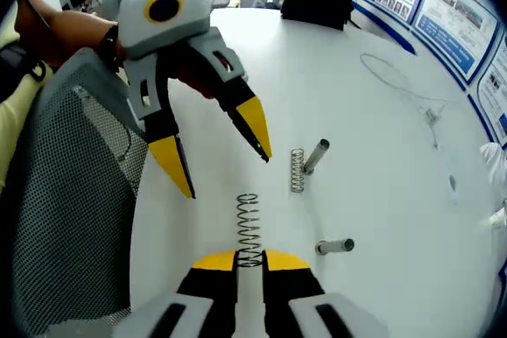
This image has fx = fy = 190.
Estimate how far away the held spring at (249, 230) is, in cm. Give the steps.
Physical span ≈ 2.4 cm
Endpoints: (236, 231), (259, 230)
Span in pixels = √((259 - 236)² + (231 - 230)²) = 23 px
Depth = focal length · physical span / span in pixels = 190 · 2.4 / 23 = 19.8 cm
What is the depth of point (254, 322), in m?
0.138
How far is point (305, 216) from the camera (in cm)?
19.4
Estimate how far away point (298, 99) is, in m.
0.276
